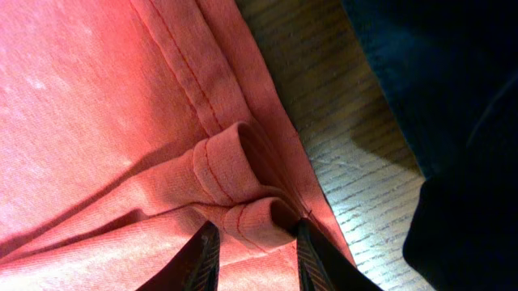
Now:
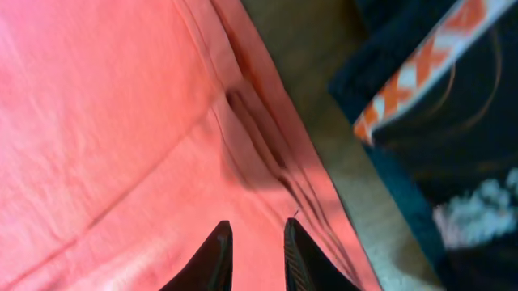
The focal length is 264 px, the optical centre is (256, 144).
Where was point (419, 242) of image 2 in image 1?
[390, 104]
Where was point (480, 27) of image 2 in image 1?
out of view
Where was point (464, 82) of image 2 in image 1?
moved
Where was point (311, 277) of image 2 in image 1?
on the gripper
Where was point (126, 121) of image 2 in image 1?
out of view
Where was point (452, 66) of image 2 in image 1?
out of view
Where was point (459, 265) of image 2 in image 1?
on the gripper
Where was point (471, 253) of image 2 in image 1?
on the gripper
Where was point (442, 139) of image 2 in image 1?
on the gripper
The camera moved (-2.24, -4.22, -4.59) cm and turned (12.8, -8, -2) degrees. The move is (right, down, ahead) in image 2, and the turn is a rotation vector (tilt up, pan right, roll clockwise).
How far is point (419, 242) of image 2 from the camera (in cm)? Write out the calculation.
Match in image 1: (390, 104)
Lens distortion: small
With the camera's turn undone = (390, 104) rotated by (-12.8, 8, 2) degrees = (439, 168)
Disparity in y = 168 − 242 = -74 px
Pixels from centre = 168 − 144 = 24 px
Depth = (focal length × move down − pixels from centre × move ahead) ÷ disparity = (264 × (-4.22) − 24 × (-4.59)) ÷ (-74) = (-1114.08 − (-110.16)) ÷ (-74) = -1003.92 ÷ (-74) = 13.6 cm
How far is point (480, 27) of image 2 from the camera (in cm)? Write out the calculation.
Match in image 1: out of view, so can't triangulate
Estimated depth ≈ 6.7 cm
